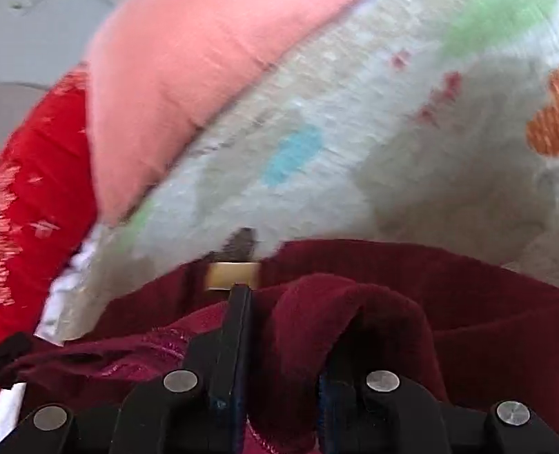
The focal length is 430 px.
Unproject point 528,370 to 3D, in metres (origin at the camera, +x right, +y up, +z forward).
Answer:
(0.079, -0.048, 0.115)

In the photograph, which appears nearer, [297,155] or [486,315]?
[486,315]

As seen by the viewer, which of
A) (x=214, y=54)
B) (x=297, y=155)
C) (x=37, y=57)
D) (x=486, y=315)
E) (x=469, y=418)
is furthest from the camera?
(x=37, y=57)

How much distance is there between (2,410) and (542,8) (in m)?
0.827

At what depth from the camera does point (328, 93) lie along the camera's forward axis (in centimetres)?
34.3

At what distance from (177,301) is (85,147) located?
0.454 m

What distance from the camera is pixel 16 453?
5.7cm

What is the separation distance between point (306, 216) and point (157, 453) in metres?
0.227

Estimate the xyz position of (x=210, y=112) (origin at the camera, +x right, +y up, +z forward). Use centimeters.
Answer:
(-7.7, 12.7, 45.7)

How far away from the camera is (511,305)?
0.139 metres

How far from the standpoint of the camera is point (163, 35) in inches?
16.72

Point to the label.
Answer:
(234, 274)

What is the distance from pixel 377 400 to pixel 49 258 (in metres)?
0.650

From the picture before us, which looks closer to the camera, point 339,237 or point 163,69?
point 339,237

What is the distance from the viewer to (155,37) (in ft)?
1.411

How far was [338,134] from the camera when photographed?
0.301m

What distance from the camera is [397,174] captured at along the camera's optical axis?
235mm

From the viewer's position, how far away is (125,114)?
45.4 cm
